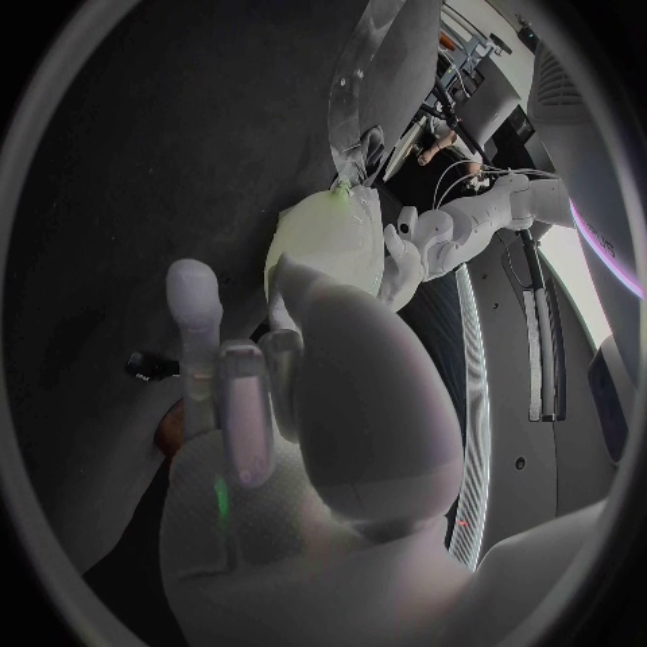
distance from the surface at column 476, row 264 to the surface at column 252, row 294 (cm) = 280.4
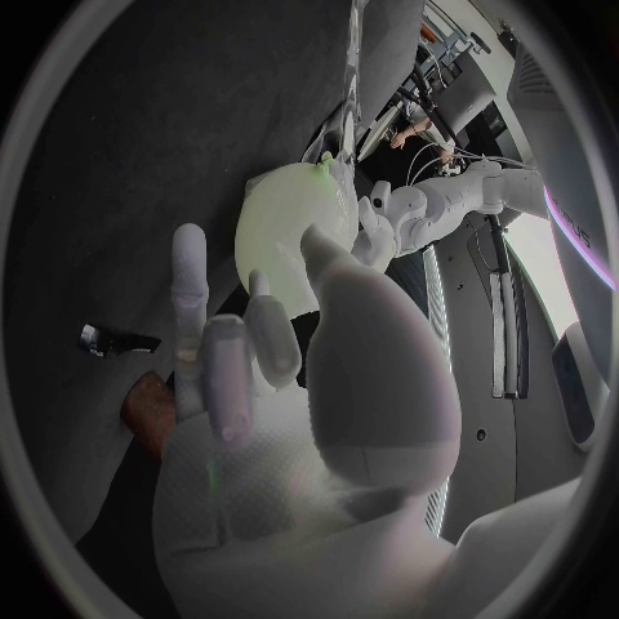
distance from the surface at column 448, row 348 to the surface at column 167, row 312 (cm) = 197.1
